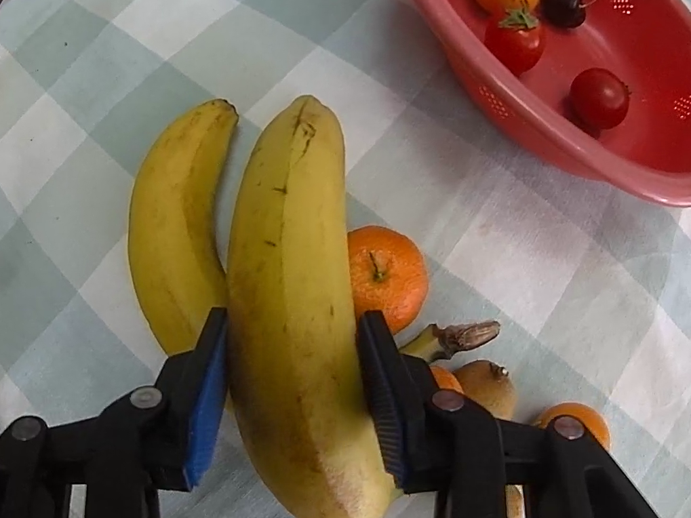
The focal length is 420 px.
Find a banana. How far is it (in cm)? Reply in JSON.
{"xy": [295, 378], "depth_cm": 9.2}
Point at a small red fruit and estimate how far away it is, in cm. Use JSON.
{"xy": [597, 93], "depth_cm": 15.5}
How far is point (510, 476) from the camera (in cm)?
6.2
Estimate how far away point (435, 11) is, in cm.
12.6
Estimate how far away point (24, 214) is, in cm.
17.2
